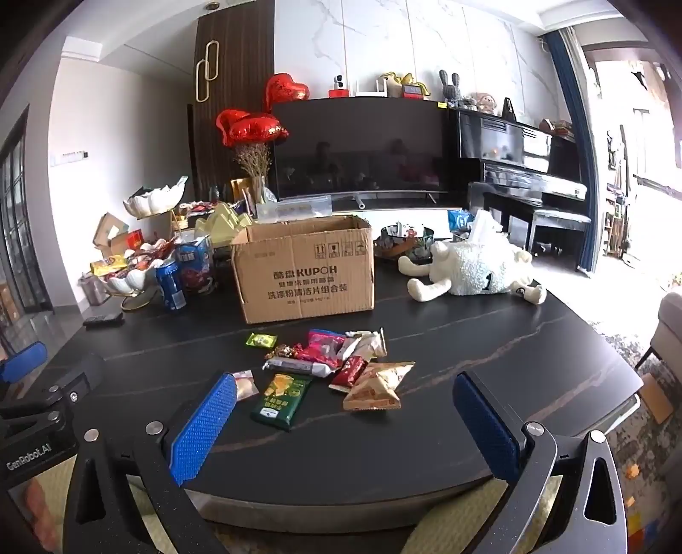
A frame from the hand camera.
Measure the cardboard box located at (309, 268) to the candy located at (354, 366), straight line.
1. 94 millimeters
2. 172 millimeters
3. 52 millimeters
2
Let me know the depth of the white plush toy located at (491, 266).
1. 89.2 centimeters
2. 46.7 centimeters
2
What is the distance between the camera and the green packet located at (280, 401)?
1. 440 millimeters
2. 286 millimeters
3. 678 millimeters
2
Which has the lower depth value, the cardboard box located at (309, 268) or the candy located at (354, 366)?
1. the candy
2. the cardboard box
1
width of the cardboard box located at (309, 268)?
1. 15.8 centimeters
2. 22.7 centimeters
2
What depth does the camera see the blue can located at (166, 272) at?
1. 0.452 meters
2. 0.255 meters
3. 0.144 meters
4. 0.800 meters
1
